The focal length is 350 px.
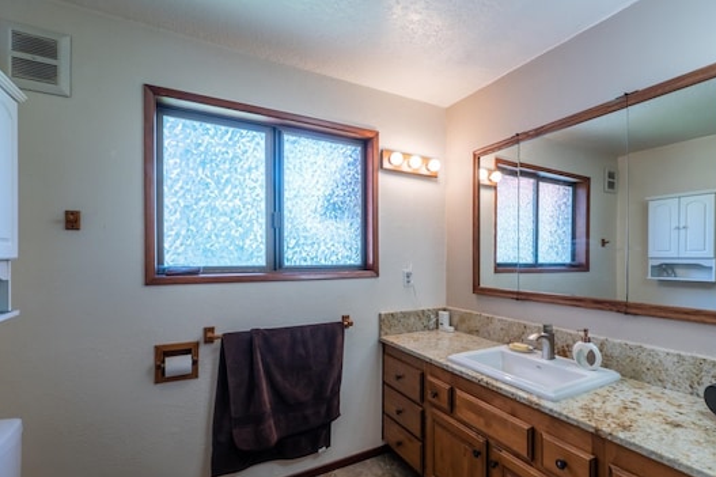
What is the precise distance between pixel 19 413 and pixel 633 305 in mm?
2731

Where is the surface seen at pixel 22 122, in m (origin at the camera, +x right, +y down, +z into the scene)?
(-1.44, -0.49, 1.63)

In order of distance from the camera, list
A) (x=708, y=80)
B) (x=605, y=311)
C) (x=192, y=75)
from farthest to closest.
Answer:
(x=192, y=75) → (x=605, y=311) → (x=708, y=80)

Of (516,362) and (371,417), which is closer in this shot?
(516,362)

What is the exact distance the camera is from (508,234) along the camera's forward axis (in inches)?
83.4

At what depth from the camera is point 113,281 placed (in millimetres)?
1727

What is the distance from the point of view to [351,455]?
2203 millimetres

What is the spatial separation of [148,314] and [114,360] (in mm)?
248

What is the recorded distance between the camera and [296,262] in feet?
7.37

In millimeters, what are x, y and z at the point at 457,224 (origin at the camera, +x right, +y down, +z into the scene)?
(735, -93, 2501)

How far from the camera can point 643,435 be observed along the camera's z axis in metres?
0.97

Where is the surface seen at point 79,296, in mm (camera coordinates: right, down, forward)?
(-1270, 275, 1674)

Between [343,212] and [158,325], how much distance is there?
124cm

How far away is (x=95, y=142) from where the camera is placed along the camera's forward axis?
1735mm

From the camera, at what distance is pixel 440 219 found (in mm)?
2589

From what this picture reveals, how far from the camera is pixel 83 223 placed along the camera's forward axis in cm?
169

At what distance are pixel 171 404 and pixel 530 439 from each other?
1707 millimetres

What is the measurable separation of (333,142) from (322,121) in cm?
19

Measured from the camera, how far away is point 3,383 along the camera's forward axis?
155 centimetres

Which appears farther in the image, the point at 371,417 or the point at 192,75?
the point at 371,417

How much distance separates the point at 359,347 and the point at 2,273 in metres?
1.70

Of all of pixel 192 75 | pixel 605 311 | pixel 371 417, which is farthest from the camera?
pixel 371 417
